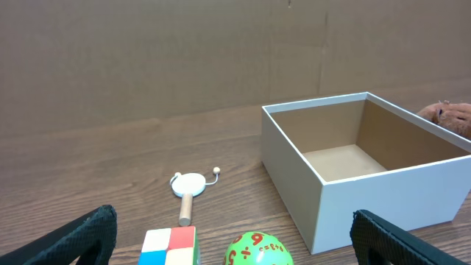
Input: To get my fingers lined up with the wooden handle located at column 185, row 210, which way and how far do I move sideways?
(1) left: 0.065 metres
(2) right: 0.065 metres
Output: (1)
Input: What left/right and up/down correction puts the coloured cube located at column 169, row 246 dead ahead of the jaws?
(1) right: 0.063 metres, then up: 0.124 metres
(2) right: 0.063 metres, then down: 0.124 metres
(3) left: 0.063 metres, then down: 0.124 metres
(4) left: 0.063 metres, then up: 0.124 metres
Output: (3)
Input: how far is the container located at column 383, row 195 away from the gripper tips
(1) 0.095 metres
(2) 0.203 metres
Output: (2)
Input: how much further does the gripper need to advance to be level with the wooden handle located at column 185, row 210
(1) 0.353 metres
(2) 0.162 metres
Output: (2)
Input: Need depth of the coloured cube located at column 169, row 246 from the camera.
(1) 0.226 metres
(2) 0.104 metres
Output: (1)
